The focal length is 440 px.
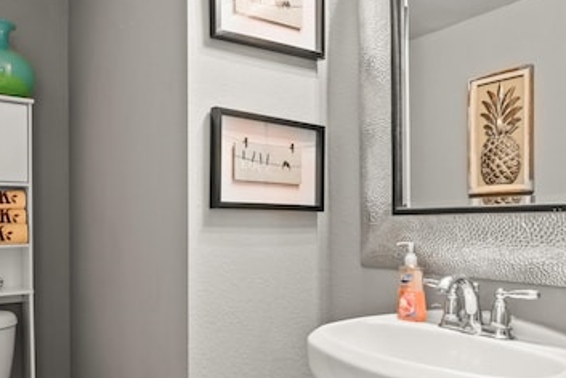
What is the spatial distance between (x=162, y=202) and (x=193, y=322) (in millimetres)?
352

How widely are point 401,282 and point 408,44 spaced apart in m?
0.63

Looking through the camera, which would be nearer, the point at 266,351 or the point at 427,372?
the point at 427,372

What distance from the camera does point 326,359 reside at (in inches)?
33.5

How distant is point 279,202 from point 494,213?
20.4 inches

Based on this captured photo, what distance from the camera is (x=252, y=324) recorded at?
1.21 m

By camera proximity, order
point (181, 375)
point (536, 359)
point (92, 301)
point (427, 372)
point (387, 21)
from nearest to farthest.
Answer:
point (427, 372)
point (536, 359)
point (181, 375)
point (387, 21)
point (92, 301)

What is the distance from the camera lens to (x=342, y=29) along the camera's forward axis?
1.43 metres

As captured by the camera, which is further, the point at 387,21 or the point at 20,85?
the point at 20,85

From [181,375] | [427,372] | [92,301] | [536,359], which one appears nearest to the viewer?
[427,372]

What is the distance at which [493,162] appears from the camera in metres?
1.11

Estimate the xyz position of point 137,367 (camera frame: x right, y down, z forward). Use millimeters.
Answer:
(-469, 573, 1307)

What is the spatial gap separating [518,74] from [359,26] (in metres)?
0.45

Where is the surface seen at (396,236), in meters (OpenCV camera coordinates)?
(0.29, 0.13, 1.25)

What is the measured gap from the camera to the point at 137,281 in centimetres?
133

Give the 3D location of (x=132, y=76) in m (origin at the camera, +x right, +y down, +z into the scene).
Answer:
(-0.50, -0.37, 1.42)

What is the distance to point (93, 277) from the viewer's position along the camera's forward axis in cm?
164

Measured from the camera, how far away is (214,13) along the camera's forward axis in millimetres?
1165

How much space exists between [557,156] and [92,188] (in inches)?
58.2

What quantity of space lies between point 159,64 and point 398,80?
66 cm

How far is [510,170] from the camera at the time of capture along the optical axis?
1086 mm

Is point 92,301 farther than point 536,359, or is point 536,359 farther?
point 92,301

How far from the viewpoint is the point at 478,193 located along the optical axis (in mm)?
1127
